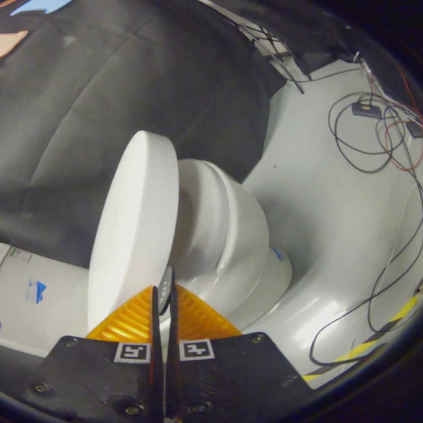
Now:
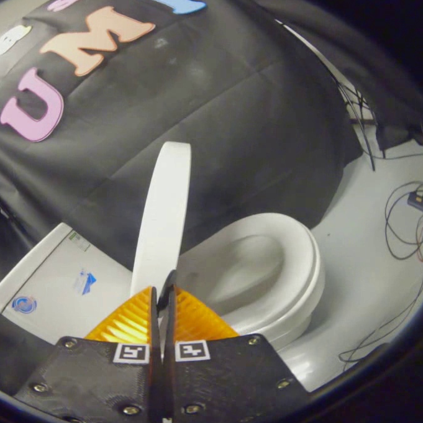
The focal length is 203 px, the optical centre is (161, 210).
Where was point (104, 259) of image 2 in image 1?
[52, 264]
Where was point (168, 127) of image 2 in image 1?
[62, 116]
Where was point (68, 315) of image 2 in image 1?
[30, 326]
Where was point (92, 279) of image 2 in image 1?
[42, 287]
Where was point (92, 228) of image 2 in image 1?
[40, 239]
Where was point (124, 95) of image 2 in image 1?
[13, 103]
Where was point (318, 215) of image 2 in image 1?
[257, 151]
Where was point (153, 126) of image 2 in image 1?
[48, 121]
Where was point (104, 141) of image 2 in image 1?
[11, 153]
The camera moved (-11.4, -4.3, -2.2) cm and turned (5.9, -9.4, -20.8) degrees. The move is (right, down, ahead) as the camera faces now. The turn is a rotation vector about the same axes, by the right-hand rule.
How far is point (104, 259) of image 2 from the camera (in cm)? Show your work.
Match in image 1: (52, 264)
Lens distortion: too large to triangulate
Depth ≈ 53.3 cm
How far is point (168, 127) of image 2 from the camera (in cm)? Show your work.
Match in image 1: (62, 116)
Lens distortion: too large to triangulate
Depth ≈ 59.5 cm
